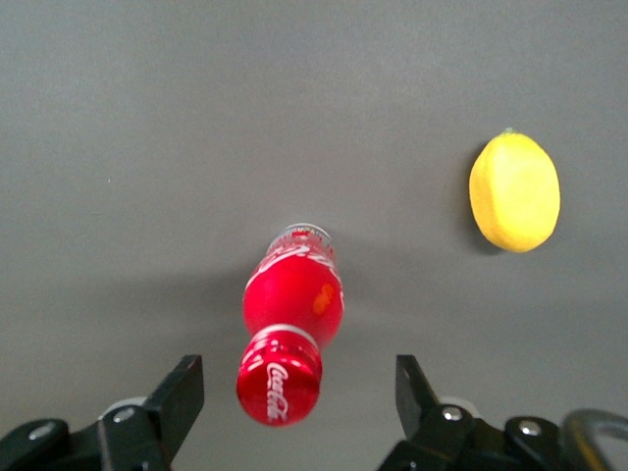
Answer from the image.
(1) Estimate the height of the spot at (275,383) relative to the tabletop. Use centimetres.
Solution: 18.4
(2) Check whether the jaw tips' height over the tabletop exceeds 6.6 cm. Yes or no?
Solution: yes
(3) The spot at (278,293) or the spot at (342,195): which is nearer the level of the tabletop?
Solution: spot at (342,195)
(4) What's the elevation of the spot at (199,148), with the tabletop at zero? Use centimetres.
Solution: 0.0
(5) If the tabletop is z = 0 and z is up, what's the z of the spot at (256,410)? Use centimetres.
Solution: 18.3
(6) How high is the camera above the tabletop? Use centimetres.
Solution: 29.1
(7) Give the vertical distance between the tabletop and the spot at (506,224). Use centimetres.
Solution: 4.1
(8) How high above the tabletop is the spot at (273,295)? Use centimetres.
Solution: 14.5
